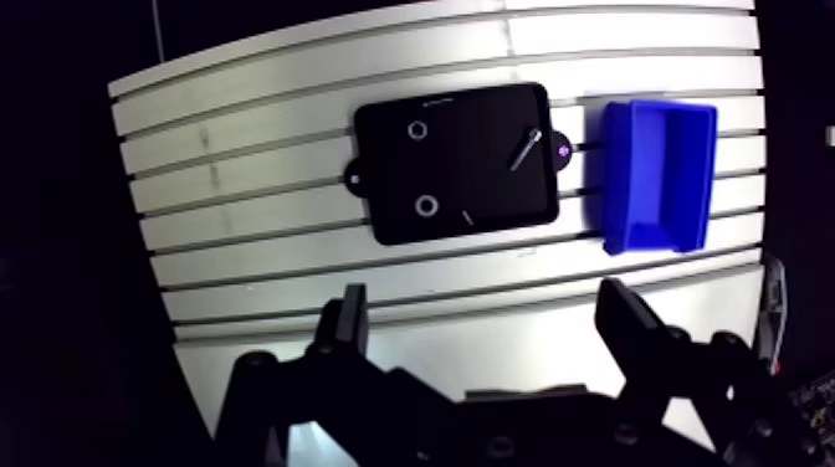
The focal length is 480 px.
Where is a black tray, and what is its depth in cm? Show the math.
Location: (479, 174)
Opposite edges: (446, 92), (466, 233)
Span in pixels = √((466 − 446)² + (233 − 92)²) = 142 px
Physical span ≈ 15.0 cm
Depth = focal length × physical span / span in pixels = 480 × 15.0 / 142 = 50.7 cm
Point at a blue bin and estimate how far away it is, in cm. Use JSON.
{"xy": [619, 186], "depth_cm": 44.7}
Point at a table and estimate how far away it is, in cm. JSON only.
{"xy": [249, 162], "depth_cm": 50.7}
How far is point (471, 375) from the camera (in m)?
0.56
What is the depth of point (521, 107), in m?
0.47
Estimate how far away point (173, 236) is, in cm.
54.0
